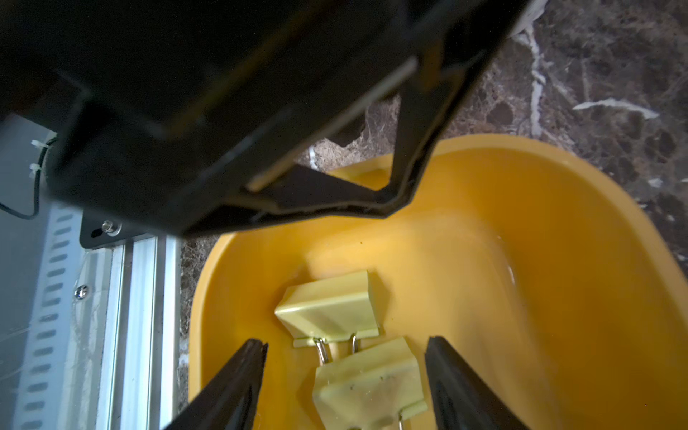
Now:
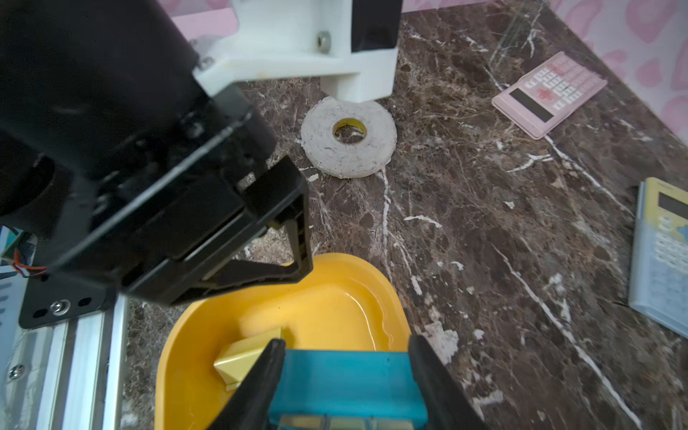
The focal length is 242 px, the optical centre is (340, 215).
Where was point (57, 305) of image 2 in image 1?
[108, 224]
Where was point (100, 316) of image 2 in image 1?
[153, 241]
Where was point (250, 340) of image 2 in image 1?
[324, 285]
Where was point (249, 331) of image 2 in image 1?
[322, 272]
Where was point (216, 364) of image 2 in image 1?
[278, 313]
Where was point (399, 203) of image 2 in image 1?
[562, 82]
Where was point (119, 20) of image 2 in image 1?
out of view
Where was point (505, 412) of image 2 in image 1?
out of view
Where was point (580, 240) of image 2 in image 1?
out of view
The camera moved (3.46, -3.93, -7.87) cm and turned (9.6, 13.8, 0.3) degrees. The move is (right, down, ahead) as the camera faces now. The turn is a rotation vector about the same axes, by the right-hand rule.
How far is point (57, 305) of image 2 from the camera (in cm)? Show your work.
Same point in image 1: (108, 224)
Lens distortion: small
Corrected for the turn = (108, 224) rotated by (-9.6, -13.8, -0.3) degrees = (-51, 278)
Shift in x = -51 - 57 = -108 px
Pixels from centre = -51 - 340 = -391 px
Depth = (focal length · move right - pixels from centre · move ahead) / shift = (242 · 3.46 - (-391) · (-7.87)) / (-108) = (837.32 - 3077.17) / (-108) = -2239.85 / (-108) = 20.7 cm
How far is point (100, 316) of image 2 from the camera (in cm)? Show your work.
Same point in image 1: (153, 241)
Lens distortion: small
Corrected for the turn = (153, 241) rotated by (-9.6, -13.8, -0.3) degrees = (25, 298)
Shift in x = 25 - 100 = -75 px
Pixels from centre = 25 - 340 = -315 px
Depth = (focal length · move right - pixels from centre · move ahead) / shift = (242 · 3.46 - (-315) · (-7.87)) / (-75) = (837.32 - 2479.05) / (-75) = -1641.73 / (-75) = 21.9 cm
